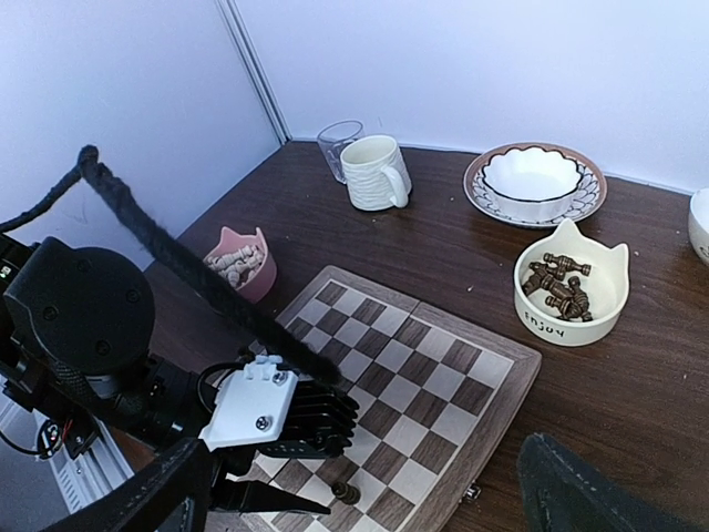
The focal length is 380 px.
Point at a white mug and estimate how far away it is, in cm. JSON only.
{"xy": [374, 172], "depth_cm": 53.3}
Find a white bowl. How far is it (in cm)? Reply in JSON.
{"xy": [533, 182], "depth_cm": 50.1}
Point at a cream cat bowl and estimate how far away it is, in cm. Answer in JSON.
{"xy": [606, 287], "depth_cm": 35.2}
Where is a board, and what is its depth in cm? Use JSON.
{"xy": [439, 385], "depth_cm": 32.8}
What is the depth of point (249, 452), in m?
0.191
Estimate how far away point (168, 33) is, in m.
0.621
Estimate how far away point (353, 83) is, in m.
0.703
